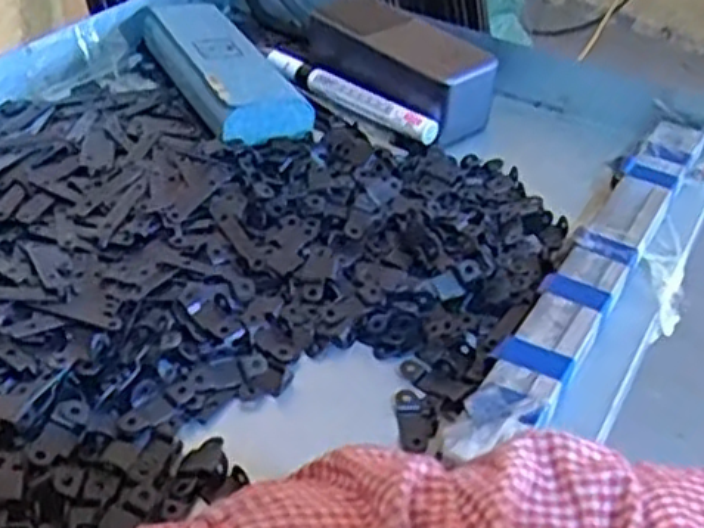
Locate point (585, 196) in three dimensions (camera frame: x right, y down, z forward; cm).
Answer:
(14.6, -4.2, 58.9)

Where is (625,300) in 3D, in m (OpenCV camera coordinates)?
(0.137, 0.018, 0.474)

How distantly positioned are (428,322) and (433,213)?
0.272ft

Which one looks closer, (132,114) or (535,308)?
(535,308)

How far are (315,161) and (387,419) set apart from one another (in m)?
0.197

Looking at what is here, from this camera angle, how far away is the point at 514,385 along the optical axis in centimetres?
40.0

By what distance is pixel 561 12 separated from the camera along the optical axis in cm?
255.0

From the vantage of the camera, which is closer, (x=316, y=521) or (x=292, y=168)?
(x=316, y=521)

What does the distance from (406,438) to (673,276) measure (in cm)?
19.5

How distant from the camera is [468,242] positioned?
0.489 metres

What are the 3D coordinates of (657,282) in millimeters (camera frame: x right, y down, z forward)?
(161, 10, 496)

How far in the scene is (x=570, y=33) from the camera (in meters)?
2.575

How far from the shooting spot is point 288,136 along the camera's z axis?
575 mm

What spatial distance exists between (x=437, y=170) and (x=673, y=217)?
0.457 feet

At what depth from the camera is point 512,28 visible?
6.367 feet

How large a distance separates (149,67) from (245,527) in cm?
44.9

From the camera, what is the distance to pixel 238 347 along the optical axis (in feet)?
1.386

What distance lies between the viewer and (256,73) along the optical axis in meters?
0.590

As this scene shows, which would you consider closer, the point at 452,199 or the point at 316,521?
the point at 316,521

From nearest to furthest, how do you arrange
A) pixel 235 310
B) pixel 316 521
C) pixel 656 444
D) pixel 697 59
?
1. pixel 316 521
2. pixel 235 310
3. pixel 656 444
4. pixel 697 59

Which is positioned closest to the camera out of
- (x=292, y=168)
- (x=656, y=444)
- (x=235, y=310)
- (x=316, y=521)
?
(x=316, y=521)

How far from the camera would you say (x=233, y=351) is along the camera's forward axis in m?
0.419

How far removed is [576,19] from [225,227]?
224.6cm
